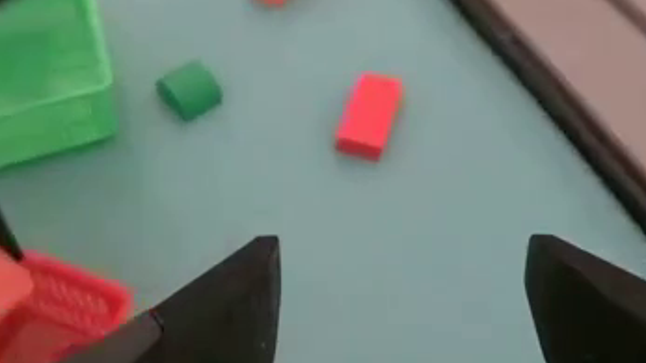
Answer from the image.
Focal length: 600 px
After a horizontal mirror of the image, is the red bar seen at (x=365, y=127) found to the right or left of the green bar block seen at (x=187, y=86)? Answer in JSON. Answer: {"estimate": "left"}
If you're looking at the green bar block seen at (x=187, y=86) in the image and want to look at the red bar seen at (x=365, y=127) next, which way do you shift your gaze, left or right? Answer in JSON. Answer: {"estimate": "right"}
